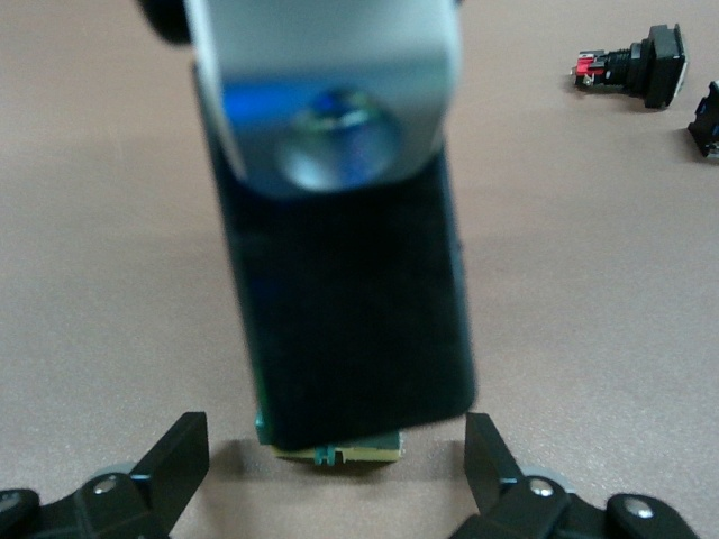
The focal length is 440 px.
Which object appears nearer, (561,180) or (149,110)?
(561,180)

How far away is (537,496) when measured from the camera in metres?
0.101

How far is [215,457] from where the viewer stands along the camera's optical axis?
0.488 ft

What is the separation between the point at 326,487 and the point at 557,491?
72mm

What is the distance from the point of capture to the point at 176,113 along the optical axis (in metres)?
0.302

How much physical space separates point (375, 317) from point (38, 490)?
5.52 inches

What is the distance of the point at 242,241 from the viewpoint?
0.082m

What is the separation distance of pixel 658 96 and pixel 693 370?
0.199 meters

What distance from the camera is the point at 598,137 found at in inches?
10.36

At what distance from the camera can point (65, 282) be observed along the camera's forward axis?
0.204 m

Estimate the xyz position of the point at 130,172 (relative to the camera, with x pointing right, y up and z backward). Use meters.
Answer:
(-0.139, 0.061, -0.259)

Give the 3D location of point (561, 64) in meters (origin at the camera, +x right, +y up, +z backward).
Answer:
(0.151, 0.160, -0.328)

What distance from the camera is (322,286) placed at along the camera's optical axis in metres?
0.085

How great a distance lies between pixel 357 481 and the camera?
14.2cm

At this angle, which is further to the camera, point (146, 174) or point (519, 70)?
point (519, 70)

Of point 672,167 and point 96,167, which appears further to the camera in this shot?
point 96,167

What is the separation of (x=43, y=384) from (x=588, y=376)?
21.1 centimetres
